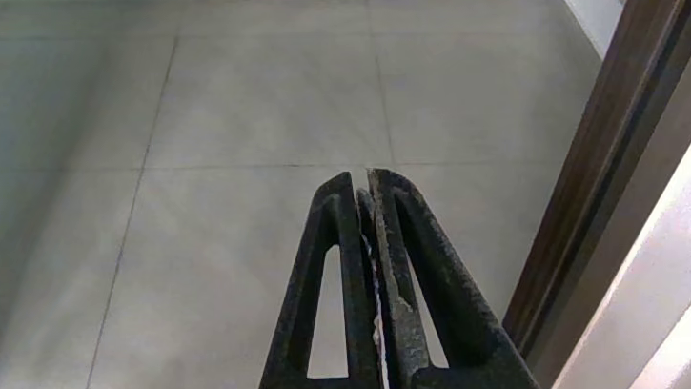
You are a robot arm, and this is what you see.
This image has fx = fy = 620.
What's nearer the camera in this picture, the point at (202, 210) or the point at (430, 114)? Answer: The point at (202, 210) is closer.
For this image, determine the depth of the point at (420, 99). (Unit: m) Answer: Around 1.59 m.
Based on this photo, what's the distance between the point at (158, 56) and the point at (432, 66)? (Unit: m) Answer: It comes to 0.75 m.
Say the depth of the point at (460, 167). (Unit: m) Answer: Estimated at 1.42 m.
